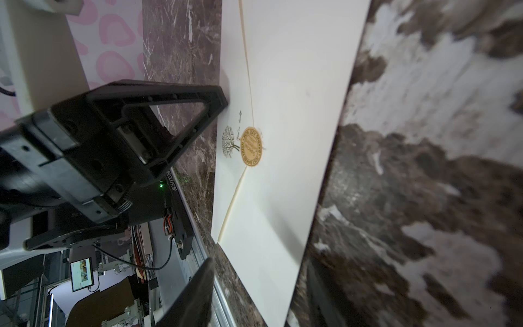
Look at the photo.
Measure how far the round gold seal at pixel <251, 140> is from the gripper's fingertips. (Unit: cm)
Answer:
7.3 cm.
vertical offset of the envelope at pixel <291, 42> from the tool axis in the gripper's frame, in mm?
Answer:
Up 97 mm.
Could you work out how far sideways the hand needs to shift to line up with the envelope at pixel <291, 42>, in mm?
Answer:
Right 15 mm.
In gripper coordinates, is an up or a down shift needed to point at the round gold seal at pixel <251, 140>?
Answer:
Up.
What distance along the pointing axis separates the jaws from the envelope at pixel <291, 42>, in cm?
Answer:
4.3 cm.
